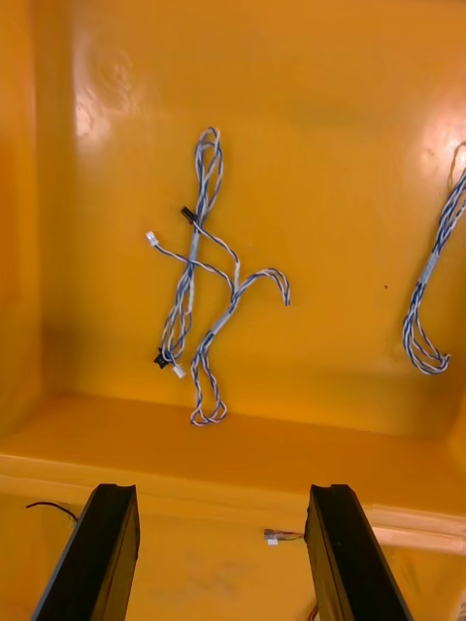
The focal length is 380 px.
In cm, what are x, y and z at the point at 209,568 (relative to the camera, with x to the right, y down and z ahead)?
(-1.4, 22.7, 33.4)

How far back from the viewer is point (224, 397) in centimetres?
27.7

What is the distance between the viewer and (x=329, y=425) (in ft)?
0.92

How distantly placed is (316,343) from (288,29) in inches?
7.27

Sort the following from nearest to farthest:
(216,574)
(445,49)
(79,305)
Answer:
1. (445,49)
2. (79,305)
3. (216,574)

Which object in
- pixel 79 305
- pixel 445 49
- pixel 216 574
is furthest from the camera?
pixel 216 574

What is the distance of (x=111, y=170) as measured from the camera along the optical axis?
0.23 metres

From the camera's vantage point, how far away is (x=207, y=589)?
0.34m

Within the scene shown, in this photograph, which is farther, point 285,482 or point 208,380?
point 208,380

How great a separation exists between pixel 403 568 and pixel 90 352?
30.0cm

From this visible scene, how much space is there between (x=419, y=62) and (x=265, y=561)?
37.9cm

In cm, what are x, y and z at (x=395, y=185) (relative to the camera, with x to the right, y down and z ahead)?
(10.1, -7.4, 22.5)

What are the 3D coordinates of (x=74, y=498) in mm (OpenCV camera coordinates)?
(-91, 114, 231)

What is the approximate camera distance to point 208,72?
211 millimetres

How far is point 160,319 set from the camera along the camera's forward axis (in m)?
0.26

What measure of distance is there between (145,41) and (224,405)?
0.23 meters

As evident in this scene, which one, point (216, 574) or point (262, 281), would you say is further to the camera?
point (216, 574)

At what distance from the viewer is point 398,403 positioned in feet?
0.89

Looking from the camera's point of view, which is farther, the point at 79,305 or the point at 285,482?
the point at 79,305

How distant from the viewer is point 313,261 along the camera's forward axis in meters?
0.24

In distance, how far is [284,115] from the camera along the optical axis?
0.22 metres

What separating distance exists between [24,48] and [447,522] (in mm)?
363

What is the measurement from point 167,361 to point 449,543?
0.21 m
